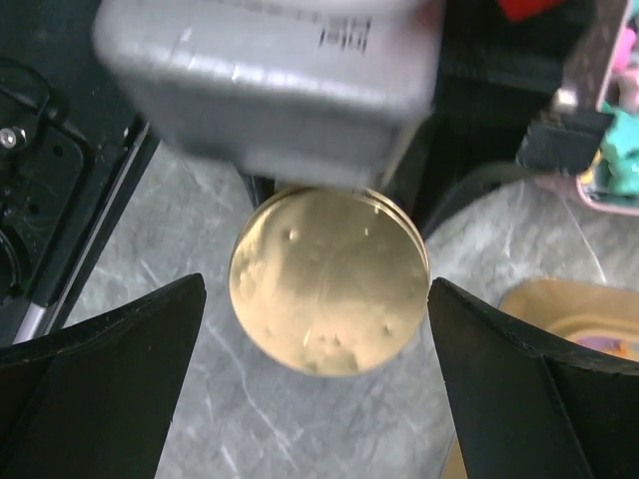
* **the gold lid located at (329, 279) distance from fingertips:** 10 millimeters
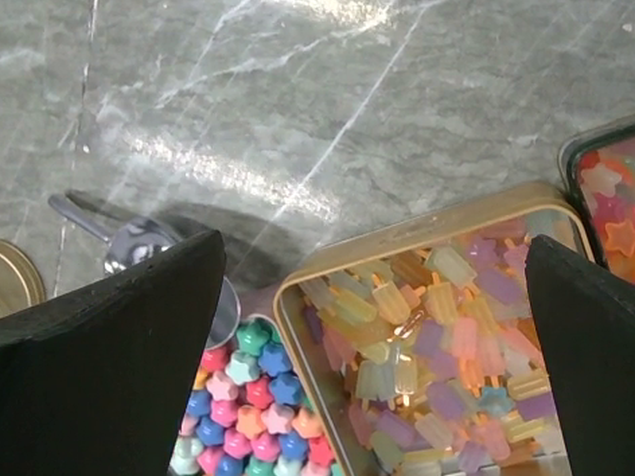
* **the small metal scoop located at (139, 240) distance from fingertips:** 271 millimeters
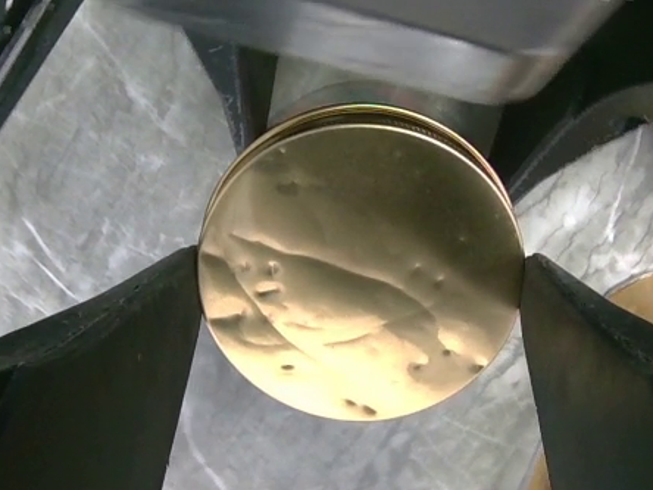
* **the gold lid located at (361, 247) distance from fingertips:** 12 millimeters
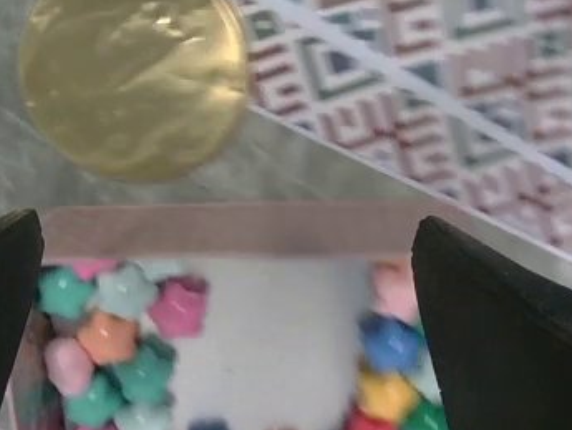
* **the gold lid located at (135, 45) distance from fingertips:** 105 millimeters
